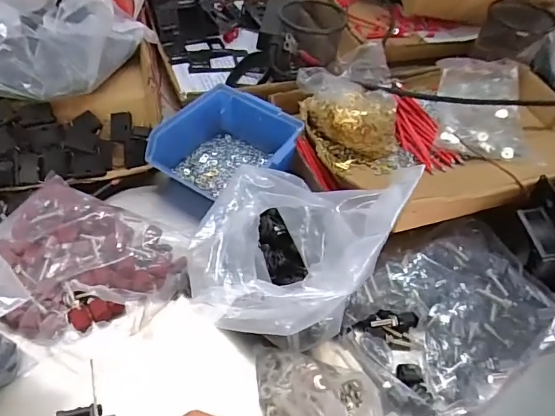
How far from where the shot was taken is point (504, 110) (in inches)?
24.61

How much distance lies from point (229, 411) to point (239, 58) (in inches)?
19.68

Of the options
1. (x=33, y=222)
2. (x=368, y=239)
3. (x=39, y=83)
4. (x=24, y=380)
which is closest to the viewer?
(x=368, y=239)

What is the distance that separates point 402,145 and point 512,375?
284mm

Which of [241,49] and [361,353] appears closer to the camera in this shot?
[361,353]

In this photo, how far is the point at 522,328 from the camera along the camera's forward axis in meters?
0.412

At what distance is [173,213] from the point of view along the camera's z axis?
508mm

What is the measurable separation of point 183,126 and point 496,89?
451 mm

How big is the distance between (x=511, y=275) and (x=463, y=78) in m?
0.282

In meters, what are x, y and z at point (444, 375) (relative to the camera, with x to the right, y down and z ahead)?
(0.134, 0.136, 0.370)

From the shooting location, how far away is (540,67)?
2.380 ft

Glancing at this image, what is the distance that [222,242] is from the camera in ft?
1.045

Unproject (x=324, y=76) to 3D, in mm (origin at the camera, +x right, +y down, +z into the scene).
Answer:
(57, -163, 572)

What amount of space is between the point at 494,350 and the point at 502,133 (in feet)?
0.995

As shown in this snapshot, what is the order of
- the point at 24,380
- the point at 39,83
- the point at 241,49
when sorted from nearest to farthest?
the point at 24,380, the point at 39,83, the point at 241,49

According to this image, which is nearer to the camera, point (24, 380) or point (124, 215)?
point (24, 380)

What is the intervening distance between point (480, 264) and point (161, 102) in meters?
0.437

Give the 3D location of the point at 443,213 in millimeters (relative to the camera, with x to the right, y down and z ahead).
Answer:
(159, 6, 449)

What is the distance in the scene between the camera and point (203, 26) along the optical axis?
0.712 meters

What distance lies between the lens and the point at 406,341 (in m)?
0.401

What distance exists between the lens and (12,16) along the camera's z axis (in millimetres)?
433

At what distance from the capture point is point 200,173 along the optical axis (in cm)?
51.4

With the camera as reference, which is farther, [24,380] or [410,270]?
[410,270]
